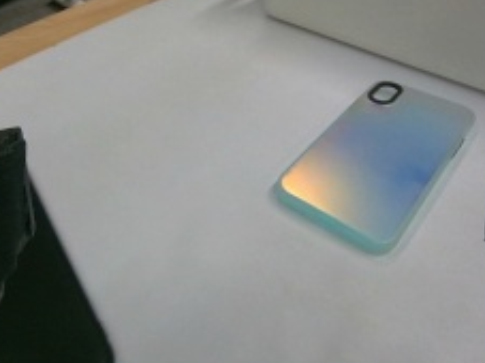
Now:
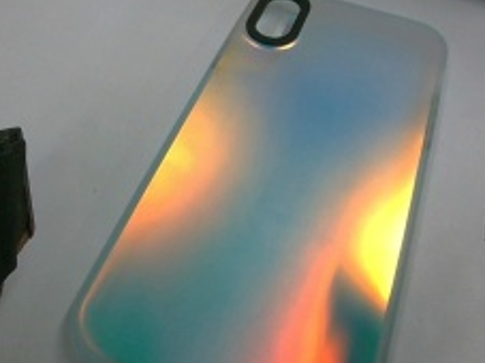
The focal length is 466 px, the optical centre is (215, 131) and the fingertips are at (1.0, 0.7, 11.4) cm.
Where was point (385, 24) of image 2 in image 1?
[444, 104]
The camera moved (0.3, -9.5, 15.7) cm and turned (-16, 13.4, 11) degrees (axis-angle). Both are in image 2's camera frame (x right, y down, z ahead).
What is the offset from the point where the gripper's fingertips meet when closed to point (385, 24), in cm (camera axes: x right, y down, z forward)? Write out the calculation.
In image 1: (444, 104)
Lens distortion: small
Corrected for the turn = (444, 104) rotated by (16, -13.4, -11) degrees = (310, -58)
Parallax in y = -58 − 24 = -82 px
Pixels from centre = -58 − 131 = -189 px
Depth = (focal length × move down − pixels from centre × move ahead) / parallax = (466 × (-9.5) − (-189) × 15.7) / (-82) = (-4427 − (-2967.3)) / (-82) = -1459.7 / (-82) = 17.8 cm
Right of the camera = (x − centre x) × depth / focal length = (385 − 215) × 17.8 / 466 = 6.5 cm
Down from the camera = (y − centre y) × depth / focal length = (24 − 131) × 17.8 / 466 = -4.1 cm
Offset = (right, down, depth) − fingertips = (6.5, -4.1, 17.8) − (1.0, 0.7, 11.4) = (5.5, -4.8, 6.4) cm
Would closing now pinch that exact spot? no
